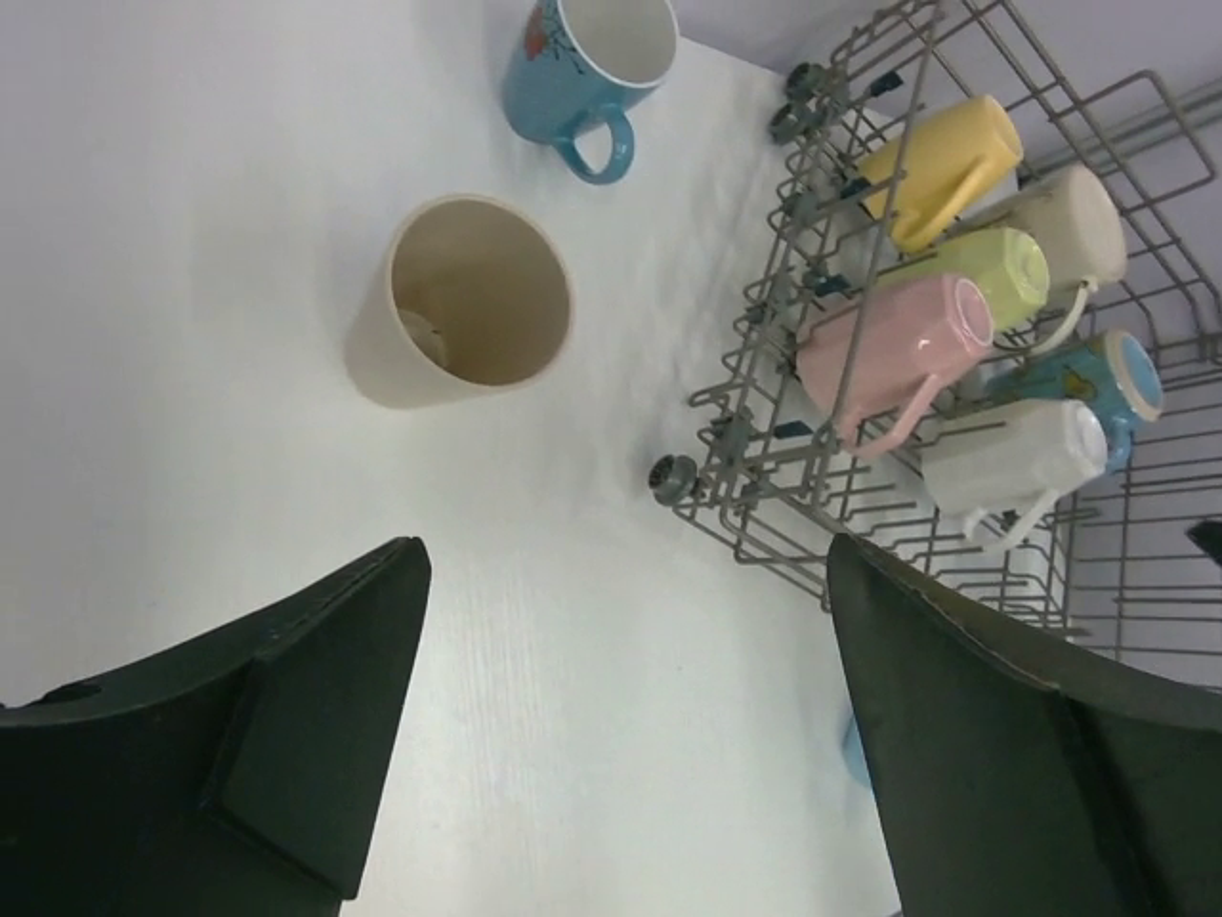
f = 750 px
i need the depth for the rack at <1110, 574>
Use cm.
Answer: The camera is 73cm from the rack at <1110, 574>.
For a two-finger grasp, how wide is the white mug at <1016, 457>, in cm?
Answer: Something like 9cm.
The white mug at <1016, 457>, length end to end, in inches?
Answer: 5in end to end.
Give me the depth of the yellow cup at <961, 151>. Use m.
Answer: 0.55m.
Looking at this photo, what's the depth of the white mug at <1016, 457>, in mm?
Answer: Roughly 541mm from the viewpoint.
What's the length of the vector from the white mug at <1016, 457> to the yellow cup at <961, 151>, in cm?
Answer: They're about 23cm apart.
